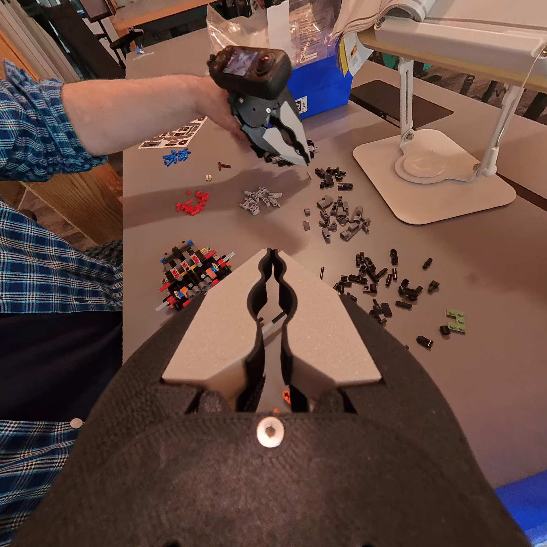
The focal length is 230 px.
Which one's further back, the spot at pixel (447, 111) or the spot at pixel (364, 381)?
=> spot at pixel (447, 111)
Distance of the spot at pixel (259, 255) relative to the spot at pixel (214, 385), in mm?
=> 72
between the spot at pixel (207, 310) and the spot at pixel (398, 525) which is further from camera
=> spot at pixel (207, 310)
Could you check if the spot at pixel (259, 255) is closer to the camera than 300 mm?
=> yep
How far is the spot at pixel (364, 381) from the spot at pixel (404, 259), in mm?
=> 281
Work out how far the spot at pixel (214, 385) is from the camera's viewpoint. Report lengths in mm.
=> 64
Compute the depth of the spot at pixel (404, 259) in camera coordinates. Report lengths in mm.
=> 299
